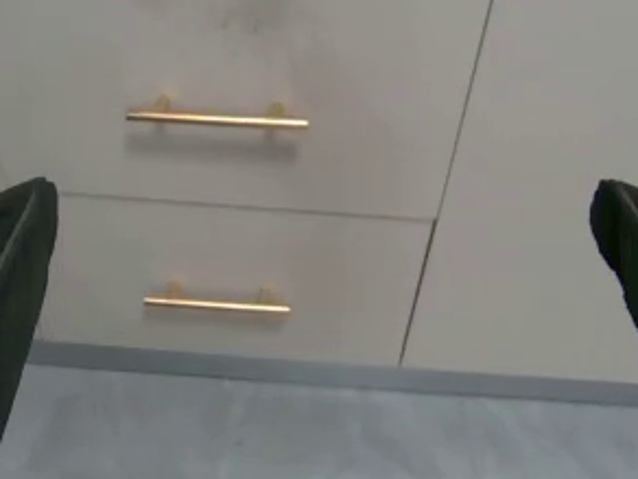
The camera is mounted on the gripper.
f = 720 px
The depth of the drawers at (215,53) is 56 cm.
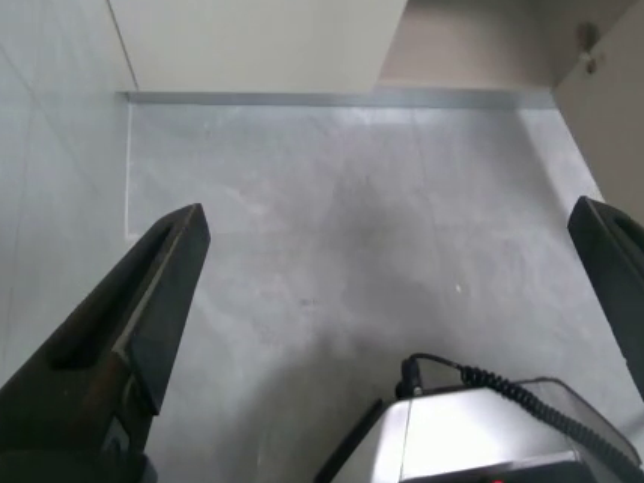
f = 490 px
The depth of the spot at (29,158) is 50 cm.
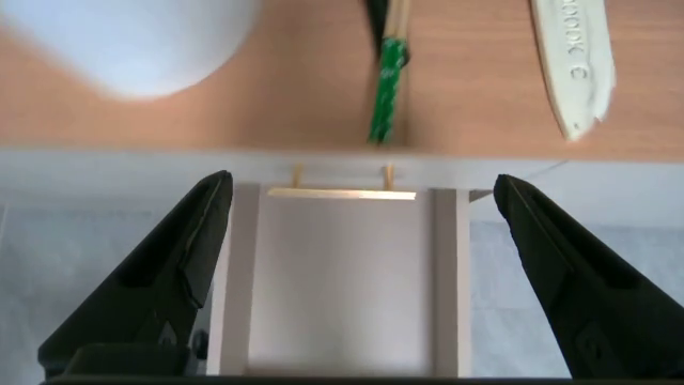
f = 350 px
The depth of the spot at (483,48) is 25 cm.
